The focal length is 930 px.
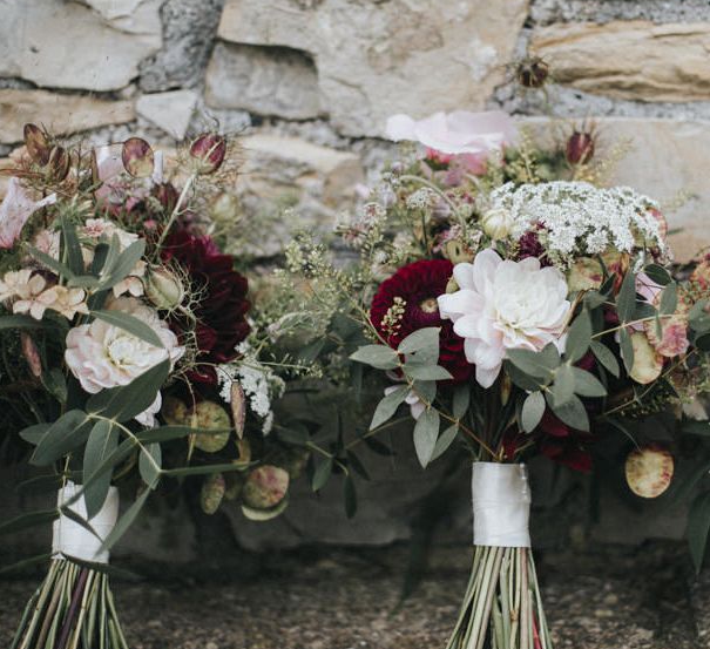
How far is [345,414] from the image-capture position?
138cm

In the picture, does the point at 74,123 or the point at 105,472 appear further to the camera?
the point at 74,123

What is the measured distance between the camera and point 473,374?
3.72 feet

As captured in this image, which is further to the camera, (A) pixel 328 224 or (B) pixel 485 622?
(A) pixel 328 224

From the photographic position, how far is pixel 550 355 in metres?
1.02

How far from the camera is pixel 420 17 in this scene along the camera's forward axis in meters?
1.48

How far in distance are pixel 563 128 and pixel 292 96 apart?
445mm

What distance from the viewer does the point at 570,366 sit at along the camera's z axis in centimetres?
101

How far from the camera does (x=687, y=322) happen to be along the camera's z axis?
1.13m

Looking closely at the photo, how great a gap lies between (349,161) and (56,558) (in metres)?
0.76

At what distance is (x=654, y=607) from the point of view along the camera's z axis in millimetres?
1354

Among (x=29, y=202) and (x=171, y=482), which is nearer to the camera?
(x=29, y=202)

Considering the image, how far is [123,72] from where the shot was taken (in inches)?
60.0

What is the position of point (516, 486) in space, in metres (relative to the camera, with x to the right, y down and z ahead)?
(0.20, 0.20, 1.17)

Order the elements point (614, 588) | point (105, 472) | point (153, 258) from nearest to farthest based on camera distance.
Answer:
point (105, 472) < point (153, 258) < point (614, 588)

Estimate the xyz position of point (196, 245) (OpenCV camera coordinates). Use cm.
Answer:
(-20, -10, 119)

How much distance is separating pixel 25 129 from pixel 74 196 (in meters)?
0.11

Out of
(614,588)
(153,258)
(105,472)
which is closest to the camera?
(105,472)

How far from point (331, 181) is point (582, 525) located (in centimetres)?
68

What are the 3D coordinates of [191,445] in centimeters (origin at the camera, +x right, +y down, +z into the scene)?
(-20, 15, 115)

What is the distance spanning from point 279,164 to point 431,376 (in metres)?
0.60

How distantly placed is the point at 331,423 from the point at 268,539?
29 centimetres

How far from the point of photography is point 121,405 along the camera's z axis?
1031mm
